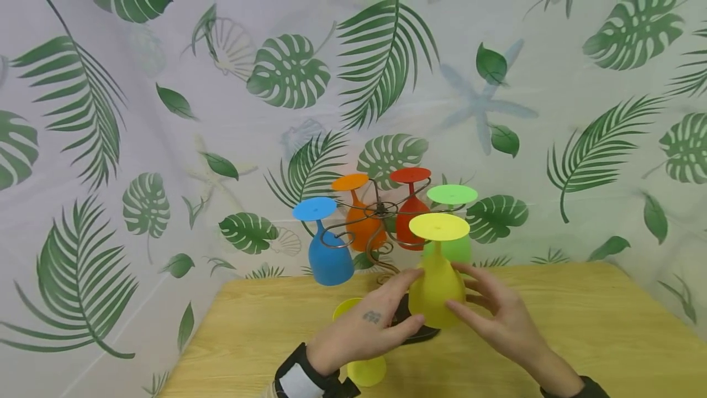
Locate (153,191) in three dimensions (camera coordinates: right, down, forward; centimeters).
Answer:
(-37.1, -1.4, 55.8)

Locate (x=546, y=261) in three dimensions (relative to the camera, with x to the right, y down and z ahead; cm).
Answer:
(50.4, 17.4, 71.2)

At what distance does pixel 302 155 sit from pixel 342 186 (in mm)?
112

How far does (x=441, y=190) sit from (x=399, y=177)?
10.6 centimetres

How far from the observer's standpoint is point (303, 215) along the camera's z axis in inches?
19.11

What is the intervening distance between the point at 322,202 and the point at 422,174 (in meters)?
0.194

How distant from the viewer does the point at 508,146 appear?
572 mm

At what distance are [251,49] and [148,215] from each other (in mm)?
380

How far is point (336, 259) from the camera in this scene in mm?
537

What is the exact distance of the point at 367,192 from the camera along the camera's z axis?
0.633 m

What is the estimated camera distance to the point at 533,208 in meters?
0.641

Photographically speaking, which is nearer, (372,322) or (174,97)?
(372,322)

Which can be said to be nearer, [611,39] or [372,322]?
[372,322]

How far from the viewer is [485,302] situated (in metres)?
0.422

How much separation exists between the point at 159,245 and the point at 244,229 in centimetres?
19.2

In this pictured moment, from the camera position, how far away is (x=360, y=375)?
52.7 cm

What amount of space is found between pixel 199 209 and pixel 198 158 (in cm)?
14.8

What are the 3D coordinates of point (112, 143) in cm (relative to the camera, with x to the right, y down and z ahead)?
(-37.3, -9.8, 45.9)

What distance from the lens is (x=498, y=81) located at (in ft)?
1.671

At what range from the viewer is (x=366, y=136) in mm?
560
